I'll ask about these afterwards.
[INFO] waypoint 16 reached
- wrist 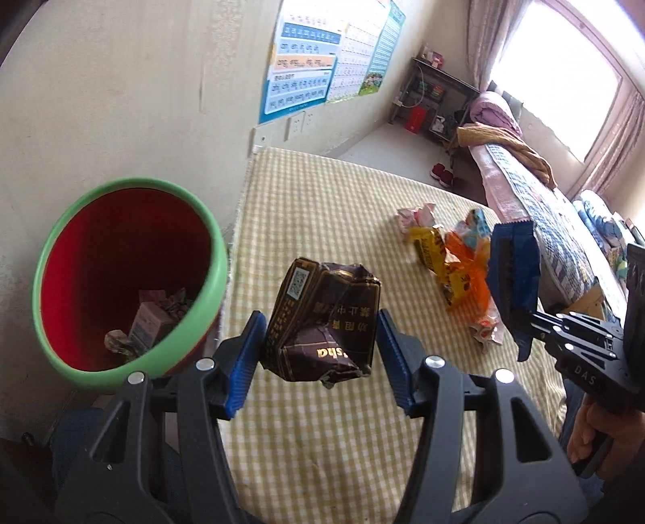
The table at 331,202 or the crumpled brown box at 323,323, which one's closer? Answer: the crumpled brown box
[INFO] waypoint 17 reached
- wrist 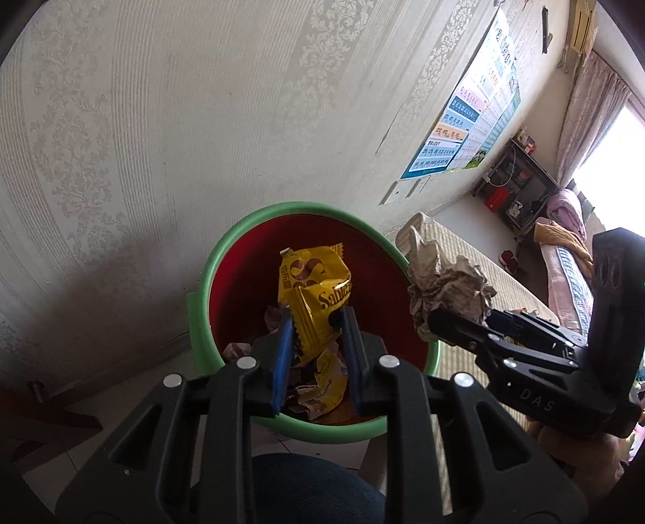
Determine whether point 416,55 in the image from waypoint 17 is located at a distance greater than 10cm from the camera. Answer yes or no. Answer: yes
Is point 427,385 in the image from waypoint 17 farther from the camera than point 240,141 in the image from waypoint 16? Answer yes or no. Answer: no
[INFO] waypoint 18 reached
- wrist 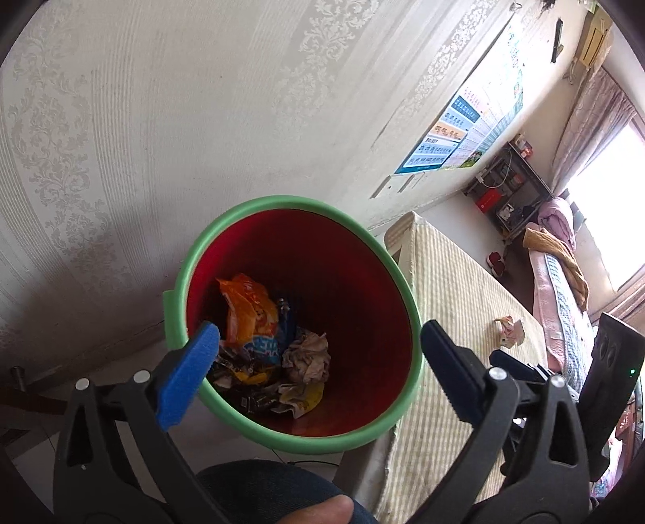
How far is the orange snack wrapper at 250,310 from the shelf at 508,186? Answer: 270.5cm
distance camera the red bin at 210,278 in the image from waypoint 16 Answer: 18.9cm
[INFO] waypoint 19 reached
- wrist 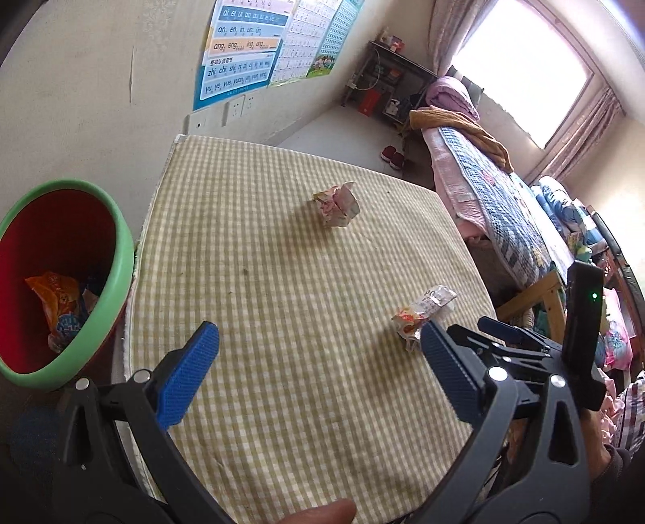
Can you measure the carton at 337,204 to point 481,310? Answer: 30.0cm
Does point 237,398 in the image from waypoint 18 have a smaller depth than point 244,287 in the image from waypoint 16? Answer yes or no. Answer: no
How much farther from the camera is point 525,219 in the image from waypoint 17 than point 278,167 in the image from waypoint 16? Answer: 148.1cm
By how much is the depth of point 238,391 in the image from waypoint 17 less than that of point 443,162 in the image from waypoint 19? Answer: 77.8cm
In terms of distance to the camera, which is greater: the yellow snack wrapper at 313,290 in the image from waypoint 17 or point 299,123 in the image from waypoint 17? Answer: point 299,123 in the image from waypoint 17
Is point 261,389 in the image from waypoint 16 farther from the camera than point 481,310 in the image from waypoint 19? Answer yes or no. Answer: no
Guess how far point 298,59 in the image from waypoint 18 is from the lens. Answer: 19.4cm
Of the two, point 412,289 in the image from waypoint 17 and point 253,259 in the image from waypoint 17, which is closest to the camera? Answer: point 412,289 in the image from waypoint 17
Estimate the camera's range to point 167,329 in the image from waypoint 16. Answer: 31.4cm
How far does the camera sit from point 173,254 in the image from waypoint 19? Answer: 22.5cm
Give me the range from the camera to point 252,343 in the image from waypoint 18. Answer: 27.9cm
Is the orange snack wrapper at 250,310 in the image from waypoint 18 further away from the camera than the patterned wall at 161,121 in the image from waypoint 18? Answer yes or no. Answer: yes
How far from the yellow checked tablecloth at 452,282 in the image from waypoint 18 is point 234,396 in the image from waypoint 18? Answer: 37.0cm
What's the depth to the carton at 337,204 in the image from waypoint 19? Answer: 31.0cm
